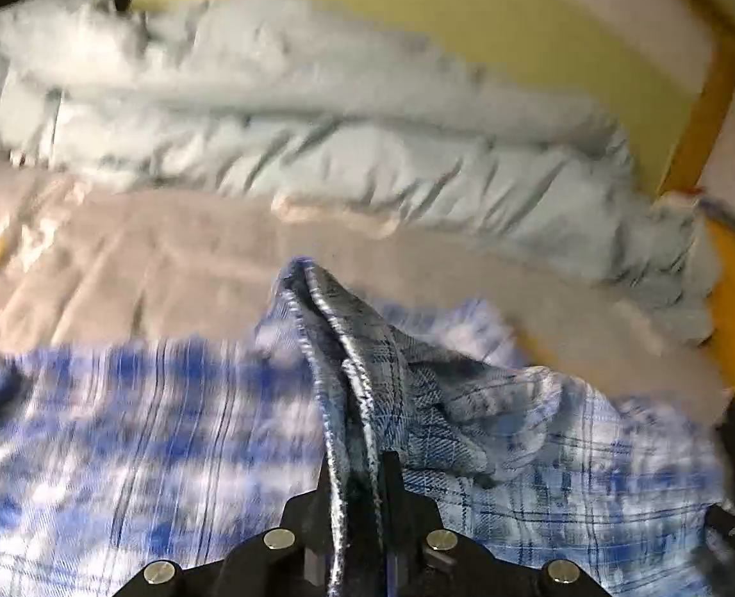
- I'm trying to figure out how much farther back the point at [590, 160] is than the crumpled light blue duvet at [266, 115]. Any idea?
- 29.0 cm
- Range to the beige sheet at [158, 256]?
- 31.5 cm
- Give me the range from the camera to the point at [202, 557].
- 12.2 cm
- What is the direct line distance between the crumpled light blue duvet at [266, 115] and the point at [196, 316]?
- 28.3 cm
